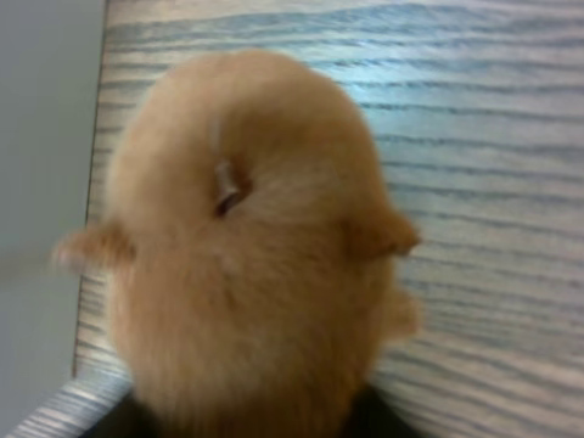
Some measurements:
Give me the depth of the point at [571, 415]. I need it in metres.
0.164
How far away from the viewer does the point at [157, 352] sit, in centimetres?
6.8
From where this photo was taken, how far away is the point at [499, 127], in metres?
0.152
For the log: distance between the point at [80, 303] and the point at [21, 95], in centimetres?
10.0
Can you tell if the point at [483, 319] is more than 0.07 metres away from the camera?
Yes
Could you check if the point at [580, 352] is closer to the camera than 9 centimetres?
No
